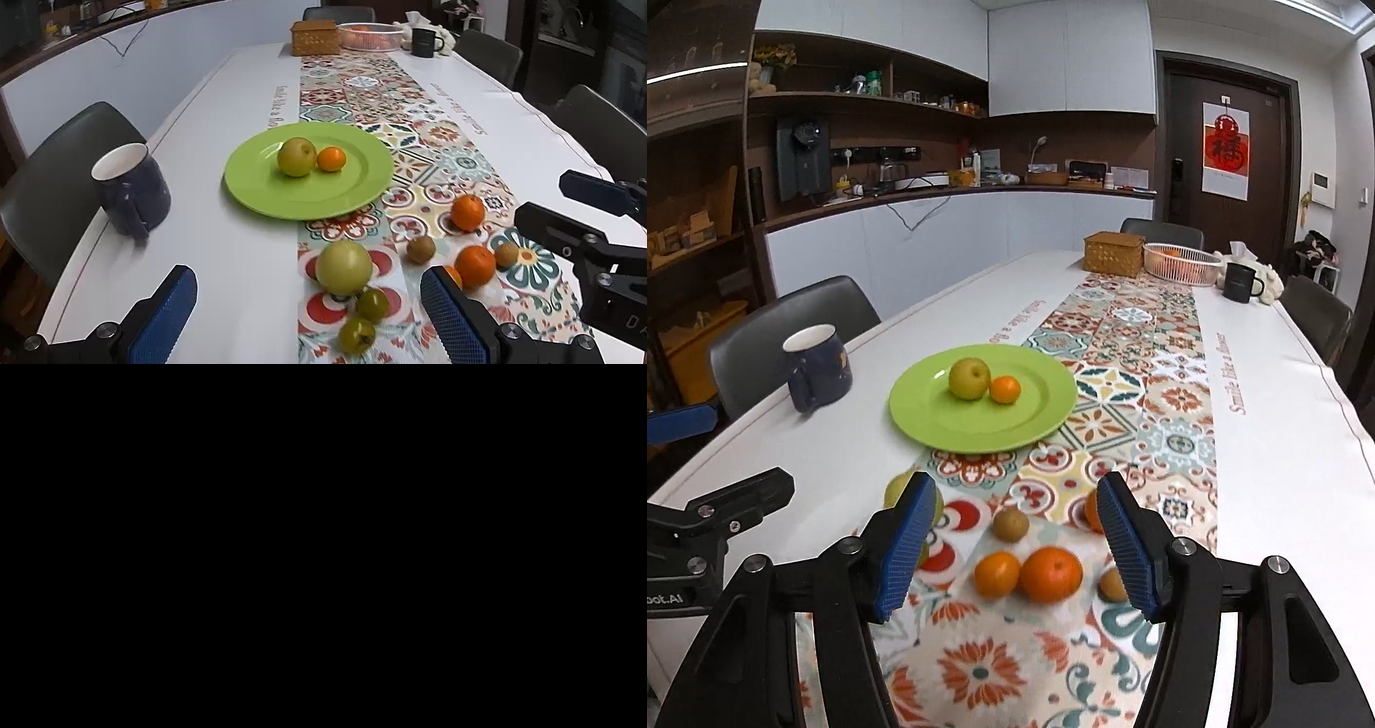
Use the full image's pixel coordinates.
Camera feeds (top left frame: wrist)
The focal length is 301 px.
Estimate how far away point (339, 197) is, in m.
0.34
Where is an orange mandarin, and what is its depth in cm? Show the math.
Position in the image: (331, 159)
Opposite edges: (316, 159), (346, 159)
Size in pixels = 346 - 316 = 30 px
Actual size ≈ 3.8 cm
Distance = focal length · actual size / size in pixels = 301 · 3.8 / 30 = 38.1 cm
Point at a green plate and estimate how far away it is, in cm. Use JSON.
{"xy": [263, 192], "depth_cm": 36.2}
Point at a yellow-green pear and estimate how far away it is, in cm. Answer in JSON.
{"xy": [296, 157], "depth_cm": 36.9}
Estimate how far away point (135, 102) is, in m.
1.17
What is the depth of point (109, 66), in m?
0.95
